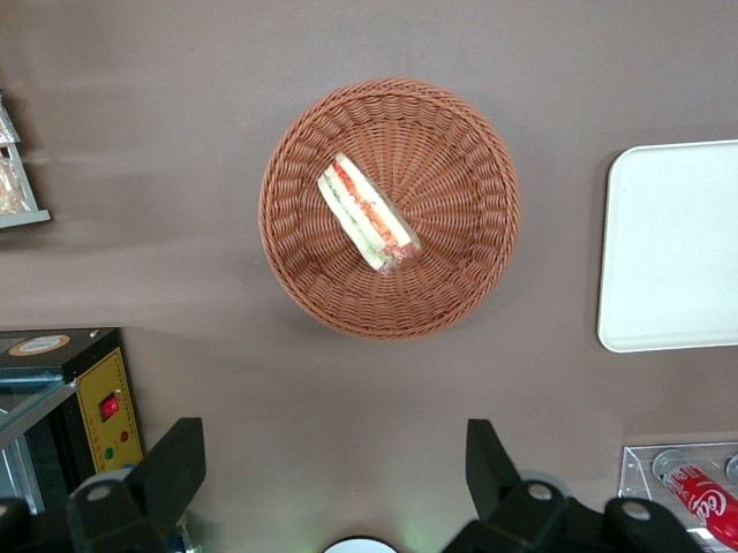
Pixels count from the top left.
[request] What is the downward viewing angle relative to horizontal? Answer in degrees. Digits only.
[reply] 75
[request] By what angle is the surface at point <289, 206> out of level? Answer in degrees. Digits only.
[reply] 58
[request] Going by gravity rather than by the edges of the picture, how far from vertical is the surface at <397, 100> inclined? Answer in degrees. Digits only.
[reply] 26
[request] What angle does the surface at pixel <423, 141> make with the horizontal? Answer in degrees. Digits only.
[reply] 6
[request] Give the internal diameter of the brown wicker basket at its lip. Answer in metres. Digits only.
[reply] 0.27
